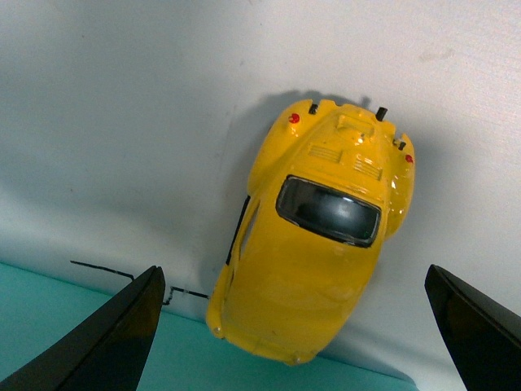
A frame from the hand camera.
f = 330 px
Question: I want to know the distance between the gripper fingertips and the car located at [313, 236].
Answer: Around 2 centimetres.

